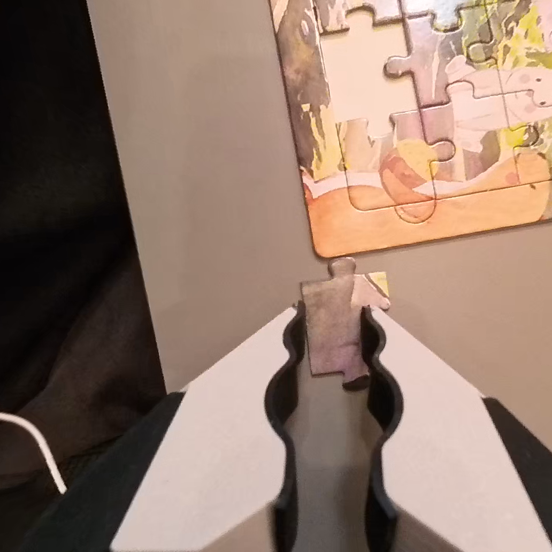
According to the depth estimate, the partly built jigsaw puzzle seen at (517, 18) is 17.0 cm from the camera.
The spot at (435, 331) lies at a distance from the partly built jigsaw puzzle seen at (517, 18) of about 12.3 cm.
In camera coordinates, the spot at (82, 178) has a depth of 18.2 cm.
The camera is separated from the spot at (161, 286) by 16.4 cm.
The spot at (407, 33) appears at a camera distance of 17.4 cm.
